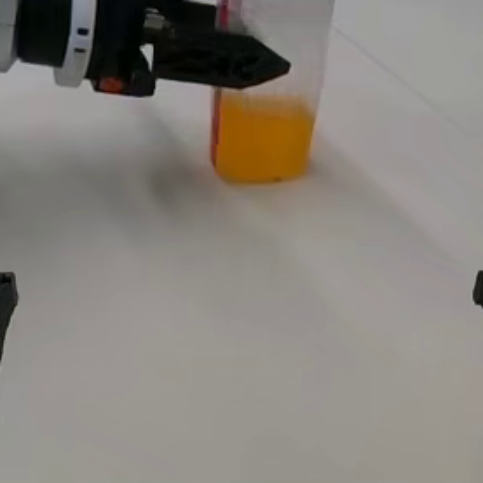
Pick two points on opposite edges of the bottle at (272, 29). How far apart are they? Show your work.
True size ≈ 5.6 cm
Opposite edges: (218, 23), (326, 36)
Size in pixels = sqrt((326 - 218)^2 + (36 - 23)^2) = 109 px
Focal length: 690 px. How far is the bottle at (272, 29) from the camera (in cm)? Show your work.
Distance from the camera = focal length * true size / size in pixels = 690 * 5.6 / 109 = 35.4 cm
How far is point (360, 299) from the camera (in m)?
0.33
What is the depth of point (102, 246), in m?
0.35
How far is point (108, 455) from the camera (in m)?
0.25
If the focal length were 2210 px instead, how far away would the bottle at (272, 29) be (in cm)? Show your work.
Distance from the camera = focal length * true size / size in pixels = 2210 * 5.6 / 109 = 113.5 cm
